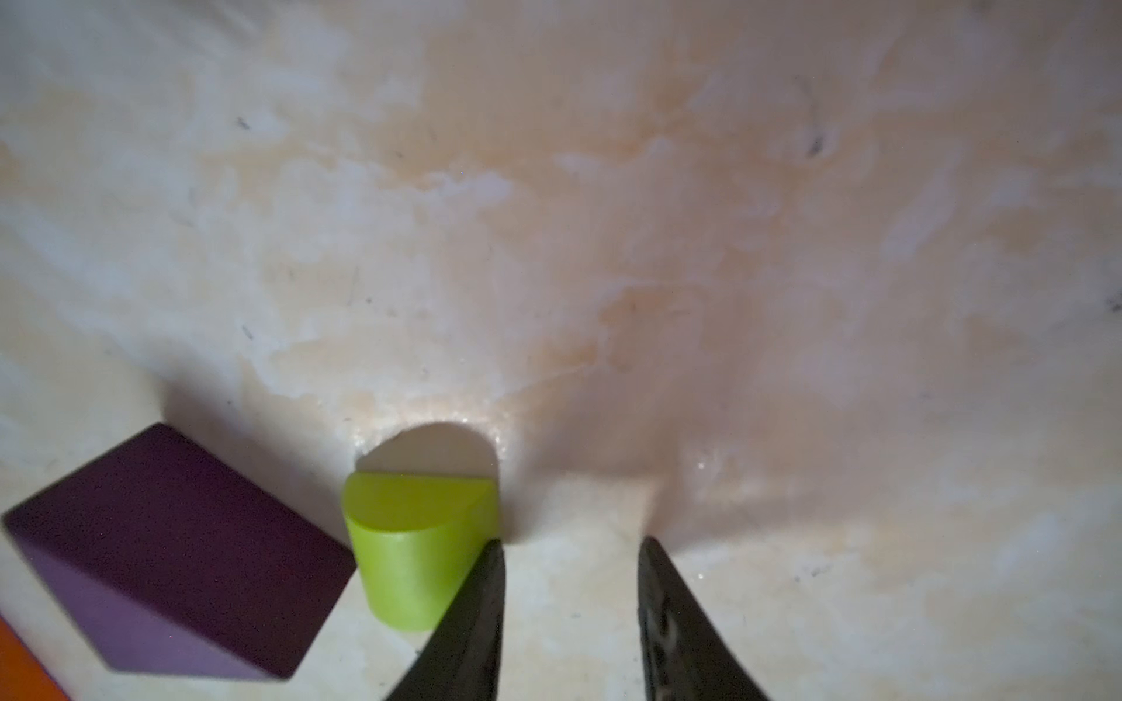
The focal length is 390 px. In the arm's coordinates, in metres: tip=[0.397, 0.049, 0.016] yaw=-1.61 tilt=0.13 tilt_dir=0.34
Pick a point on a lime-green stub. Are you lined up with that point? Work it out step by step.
Lime-green stub: at (419, 546)
Spot straight below the gripper: (565, 543)
Offset right in the image ≈ -0.031 m
Offset up in the image ≈ 0.015 m
Image right, in the arm's axes = (cos(yaw), sin(yaw)) = (cos(-1.61), sin(-1.61)) = (-0.039, -0.999)
Image up, in the arm's axes = (-sin(yaw), cos(yaw)) = (0.999, -0.039)
Move = offset right × image right + offset up × image up = -0.031 × (-0.039, -0.999) + 0.015 × (0.999, -0.039) = (0.016, 0.030) m
New position = tip + move = (0.397, 0.049) + (0.016, 0.030) = (0.413, 0.079) m
Distance to move = √(0.016² + 0.030²) = 0.034 m
Lined up (within 0.02 m)? 0.034 ≥ 0.02, so no
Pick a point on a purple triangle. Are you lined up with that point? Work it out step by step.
Purple triangle: at (169, 546)
Spot straight below the gripper: (565, 543)
Offset right in the image ≈ -0.083 m
Offset up in the image ≈ 0.015 m
Image right, in the arm's axes = (cos(yaw), sin(yaw)) = (cos(-1.61), sin(-1.61)) = (-0.039, -0.999)
Image up, in the arm's axes = (-sin(yaw), cos(yaw)) = (0.999, -0.039)
Move = offset right × image right + offset up × image up = -0.083 × (-0.039, -0.999) + 0.015 × (0.999, -0.039) = (0.018, 0.082) m
New position = tip + move = (0.397, 0.049) + (0.018, 0.082) = (0.415, 0.131) m
Distance to move = √(0.018² + 0.082²) = 0.084 m
Lined up (within 0.02 m)? 0.084 ≥ 0.02, so no
